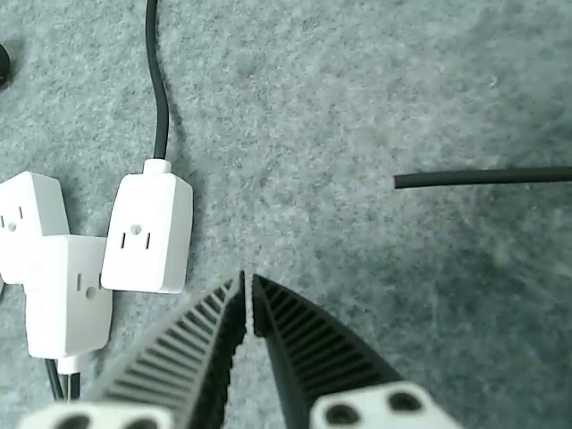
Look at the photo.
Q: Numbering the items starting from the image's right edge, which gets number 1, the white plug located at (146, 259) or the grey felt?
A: The grey felt
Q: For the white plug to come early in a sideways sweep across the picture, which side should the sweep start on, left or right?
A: Left
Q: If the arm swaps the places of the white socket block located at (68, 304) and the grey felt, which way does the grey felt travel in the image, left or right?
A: Left
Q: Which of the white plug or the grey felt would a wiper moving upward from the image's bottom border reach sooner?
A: The white plug
